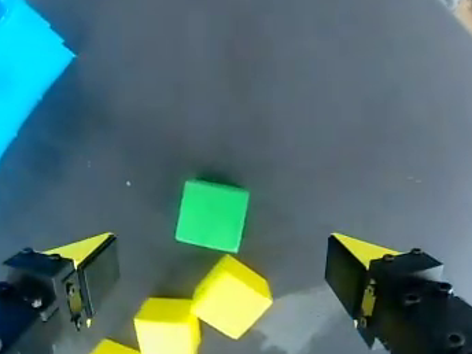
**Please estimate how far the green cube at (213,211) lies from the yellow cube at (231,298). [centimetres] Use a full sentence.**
The straight-line distance between the green cube at (213,211) and the yellow cube at (231,298) is 4.3 centimetres.

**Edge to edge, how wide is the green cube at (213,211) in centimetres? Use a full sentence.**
The breadth of the green cube at (213,211) is about 2.9 centimetres.

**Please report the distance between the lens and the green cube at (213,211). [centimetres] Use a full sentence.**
The depth of the green cube at (213,211) is 12.9 centimetres.

